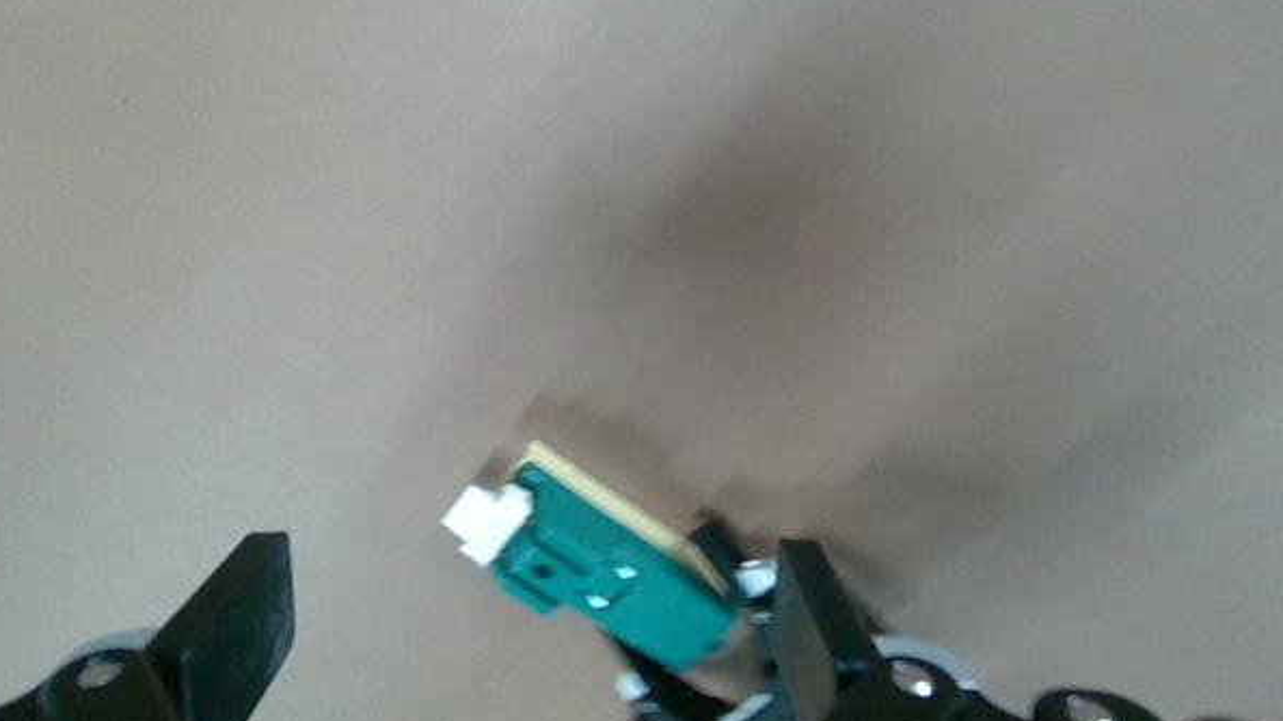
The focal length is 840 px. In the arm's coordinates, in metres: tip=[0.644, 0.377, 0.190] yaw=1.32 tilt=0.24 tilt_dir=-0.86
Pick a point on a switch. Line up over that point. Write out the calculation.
Switch: pixel (603, 573)
Going straight down, the gripper lands at: (631, 255)
Offset right in the picture ≈ -0.008 m
Offset up in the picture ≈ -0.132 m
Picture right, in the arm's axes = (cos(yaw), sin(yaw)) = (cos(1.32), sin(1.32)) = (0.248, 0.969)
Picture up, in the arm's axes = (-sin(yaw), cos(yaw)) = (-0.969, 0.248)
Move = offset right × picture right + offset up × picture up = -0.008 × (0.248, 0.969) + (-0.132) × (-0.969, 0.248) = (0.126, -0.040) m
New position = tip + move = (0.644, 0.377) + (0.126, -0.040) = (0.770, 0.337) m
Distance to move = √(0.126² + (-0.040)²) = 0.132 m
Lined up to begin with (within 0.02 m)? 0.132 ≥ 0.02, so no
